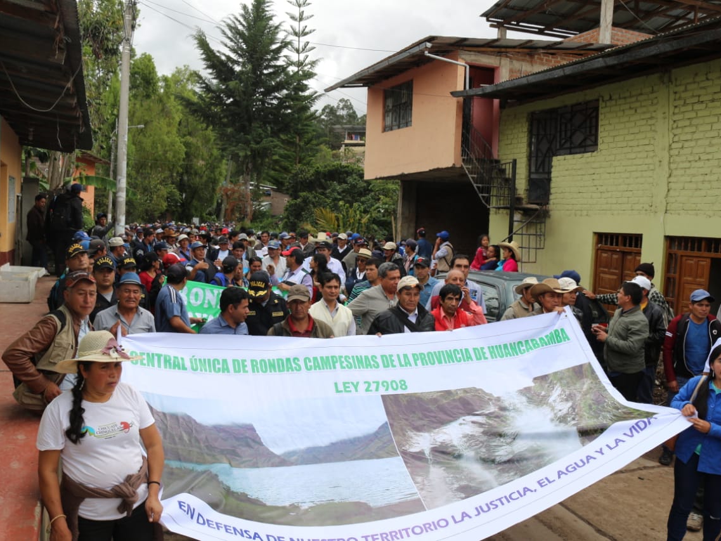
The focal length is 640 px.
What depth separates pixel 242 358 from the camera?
14.5 feet

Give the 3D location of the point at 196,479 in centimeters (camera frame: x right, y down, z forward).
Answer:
(-94, 119, 364)

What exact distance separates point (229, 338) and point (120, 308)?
114 cm

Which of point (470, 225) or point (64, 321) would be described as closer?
point (64, 321)

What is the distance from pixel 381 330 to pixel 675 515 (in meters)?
2.54

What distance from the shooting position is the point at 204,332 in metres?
5.48

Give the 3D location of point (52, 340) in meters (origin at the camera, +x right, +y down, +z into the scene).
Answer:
(-2.07, 0.47, 4.28)

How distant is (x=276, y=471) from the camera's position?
12.6 ft

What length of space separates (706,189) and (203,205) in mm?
47549

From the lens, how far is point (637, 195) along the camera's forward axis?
487 inches

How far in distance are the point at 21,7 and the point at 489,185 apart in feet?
40.6

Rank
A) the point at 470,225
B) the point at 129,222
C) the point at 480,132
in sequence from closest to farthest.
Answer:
1. the point at 480,132
2. the point at 470,225
3. the point at 129,222

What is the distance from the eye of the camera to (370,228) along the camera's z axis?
2811cm

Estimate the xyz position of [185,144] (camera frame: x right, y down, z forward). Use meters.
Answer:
(-14.94, -10.72, 54.39)

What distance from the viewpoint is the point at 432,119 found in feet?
58.5

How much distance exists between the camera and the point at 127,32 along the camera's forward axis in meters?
18.5

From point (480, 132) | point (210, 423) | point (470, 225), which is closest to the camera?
point (210, 423)

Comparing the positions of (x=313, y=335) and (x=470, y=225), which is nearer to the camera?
(x=313, y=335)

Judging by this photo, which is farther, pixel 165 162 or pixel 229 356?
pixel 165 162

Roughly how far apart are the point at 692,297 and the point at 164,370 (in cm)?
508

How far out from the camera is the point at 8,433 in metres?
4.85

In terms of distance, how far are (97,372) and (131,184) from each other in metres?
49.8

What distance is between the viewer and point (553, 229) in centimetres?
1471
